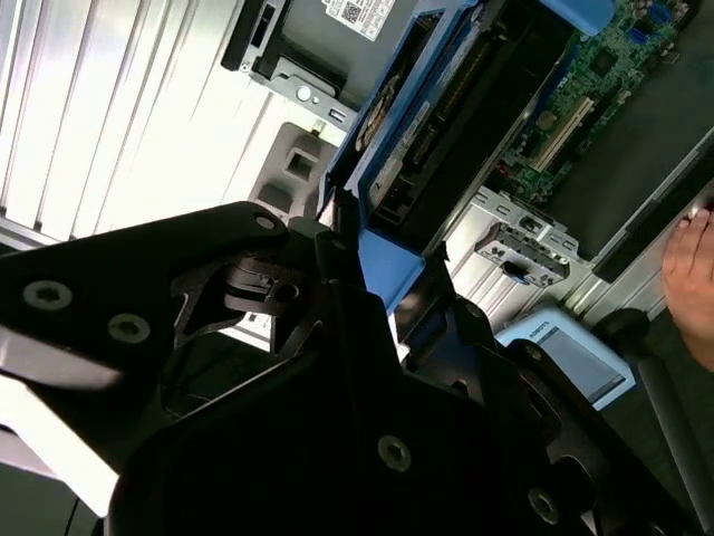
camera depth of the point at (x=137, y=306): 71 millimetres.
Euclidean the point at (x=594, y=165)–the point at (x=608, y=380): 348 millimetres.
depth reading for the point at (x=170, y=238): 88 millimetres.
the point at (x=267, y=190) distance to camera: 493 millimetres.
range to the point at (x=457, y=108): 124 millimetres.
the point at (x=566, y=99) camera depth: 455 millimetres.
